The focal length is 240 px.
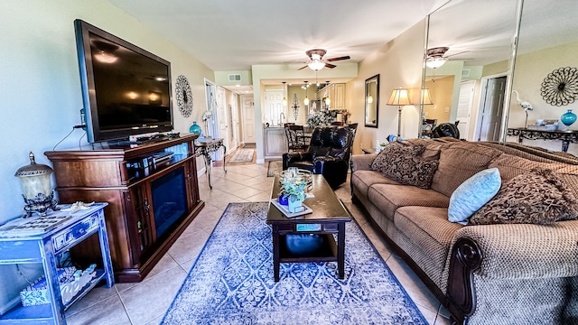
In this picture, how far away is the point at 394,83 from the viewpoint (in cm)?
424

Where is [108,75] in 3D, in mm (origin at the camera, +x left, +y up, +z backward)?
(1420, 687, -1905)

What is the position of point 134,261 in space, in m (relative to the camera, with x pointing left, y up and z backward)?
(1.22, -0.78, -1.90)

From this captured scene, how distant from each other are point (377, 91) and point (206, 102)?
12.9 ft

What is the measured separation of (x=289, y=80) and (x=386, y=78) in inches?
119

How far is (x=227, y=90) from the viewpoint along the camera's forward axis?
789 cm

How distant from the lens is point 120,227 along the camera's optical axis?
6.03 feet

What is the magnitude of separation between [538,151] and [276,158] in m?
5.47

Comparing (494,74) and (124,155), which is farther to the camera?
(494,74)

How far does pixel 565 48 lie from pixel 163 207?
3589 millimetres

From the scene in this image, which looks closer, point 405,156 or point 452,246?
point 452,246

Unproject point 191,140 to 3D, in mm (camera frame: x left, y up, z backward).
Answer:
(1276, 291, -3178)

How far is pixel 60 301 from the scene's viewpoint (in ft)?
4.52

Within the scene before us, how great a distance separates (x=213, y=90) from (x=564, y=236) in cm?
672

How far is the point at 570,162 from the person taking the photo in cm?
162

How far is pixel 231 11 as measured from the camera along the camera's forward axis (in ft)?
9.37

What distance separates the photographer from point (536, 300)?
1.29m

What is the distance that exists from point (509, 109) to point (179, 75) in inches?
183

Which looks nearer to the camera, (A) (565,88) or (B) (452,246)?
(B) (452,246)

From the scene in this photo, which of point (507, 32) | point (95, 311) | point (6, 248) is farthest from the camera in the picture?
point (507, 32)

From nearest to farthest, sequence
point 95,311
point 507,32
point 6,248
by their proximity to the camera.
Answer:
1. point 6,248
2. point 95,311
3. point 507,32

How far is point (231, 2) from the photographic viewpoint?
263 centimetres

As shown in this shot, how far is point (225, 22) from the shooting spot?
10.5ft
